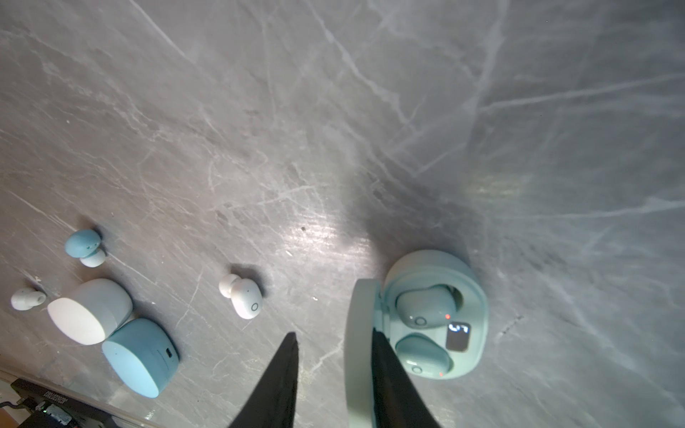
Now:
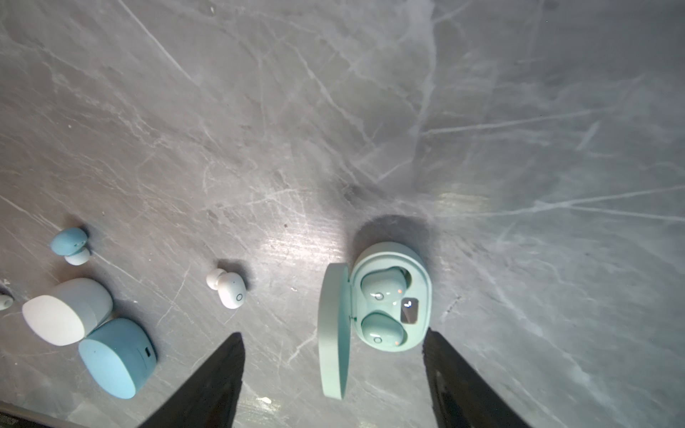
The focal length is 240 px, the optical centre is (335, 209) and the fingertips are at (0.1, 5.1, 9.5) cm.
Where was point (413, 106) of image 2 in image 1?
[470, 71]
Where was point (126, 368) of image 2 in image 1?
[147, 370]
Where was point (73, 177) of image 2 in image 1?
[79, 177]
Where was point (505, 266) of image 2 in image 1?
[590, 282]
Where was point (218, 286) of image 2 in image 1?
[232, 294]
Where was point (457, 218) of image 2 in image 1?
[525, 220]
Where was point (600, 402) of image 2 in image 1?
out of view
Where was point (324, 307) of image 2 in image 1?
[355, 334]
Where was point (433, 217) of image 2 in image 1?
[491, 219]
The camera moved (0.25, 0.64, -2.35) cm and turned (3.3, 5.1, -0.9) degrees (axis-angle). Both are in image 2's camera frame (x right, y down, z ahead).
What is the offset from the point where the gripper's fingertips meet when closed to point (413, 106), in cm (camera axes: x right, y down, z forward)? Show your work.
Match in image 1: (470, 71)
Lens distortion: small
With the camera's turn undone = (470, 71) rotated by (-3.3, -5.1, 0.9) degrees = (442, 96)
Parallax in x = 442 - 413 = 29 px
Pixels from centre = 442 - 335 = 107 px
Depth = (focal length × move right - pixels from centre × move ahead) / parallax = (240 × 0.25 - 107 × (-2.35)) / 29 = (60 - (-251.45)) / 29 = 311.45 / 29 = 10.7 cm
Right of the camera ≈ 3.5 cm
Down from the camera ≈ -4.2 cm
Offset = (right, down, depth) - fingertips = (3.5, -4.2, 10.7) - (0.1, 5.1, 9.5) = (3.4, -9.3, 1.2) cm
If I closed now, would that point be between the fingertips? no
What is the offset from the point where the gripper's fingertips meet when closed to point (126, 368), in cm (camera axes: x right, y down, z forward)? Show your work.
Match in image 1: (147, 370)
Lens distortion: small
With the camera's turn undone = (147, 370) rotated by (-3.3, -5.1, 0.9) degrees = (97, 402)
Parallax in y = 402 - 368 = 34 px
Pixels from centre = 402 - 209 = 193 px
Depth = (focal length × move down - pixels from centre × move ahead) / parallax = (240 × 0.64 - 193 × (-2.35)) / 34 = (153.6 - (-453.55)) / 34 = 607.15 / 34 = 17.9 cm
Right of the camera ≈ -15.5 cm
Down from the camera ≈ 11.1 cm
Offset = (right, down, depth) - fingertips = (-15.5, 11.1, 17.9) - (0.1, 5.1, 9.5) = (-15.6, 6.0, 8.4) cm
If I closed now, would that point be between the fingertips? no
